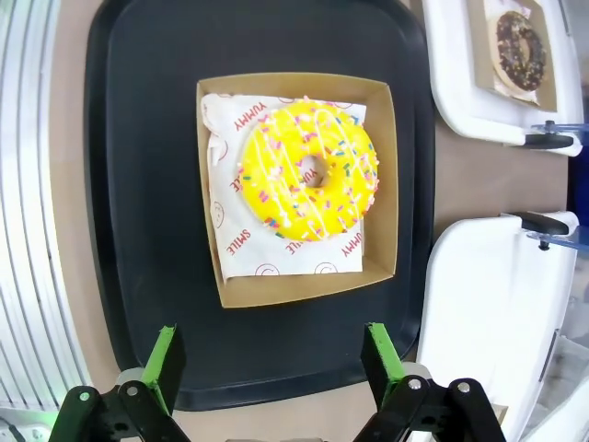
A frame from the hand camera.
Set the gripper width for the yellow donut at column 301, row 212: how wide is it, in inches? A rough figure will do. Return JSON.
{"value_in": 4}
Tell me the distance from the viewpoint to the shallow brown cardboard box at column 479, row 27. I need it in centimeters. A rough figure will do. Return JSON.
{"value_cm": 25}
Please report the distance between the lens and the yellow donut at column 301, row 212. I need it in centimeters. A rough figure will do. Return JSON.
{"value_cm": 21}
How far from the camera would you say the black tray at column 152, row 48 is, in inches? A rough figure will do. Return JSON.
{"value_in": 8}
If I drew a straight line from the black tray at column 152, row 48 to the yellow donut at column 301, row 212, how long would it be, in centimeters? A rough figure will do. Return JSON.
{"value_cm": 16}
